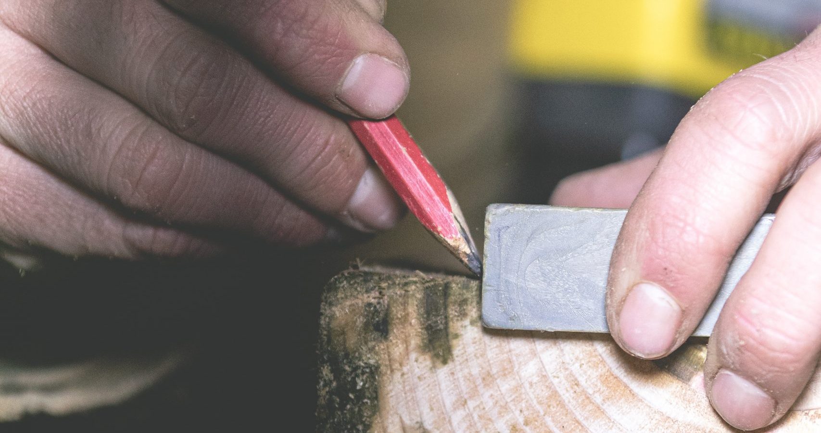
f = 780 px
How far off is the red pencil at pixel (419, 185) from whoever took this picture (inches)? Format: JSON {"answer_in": 6.0}
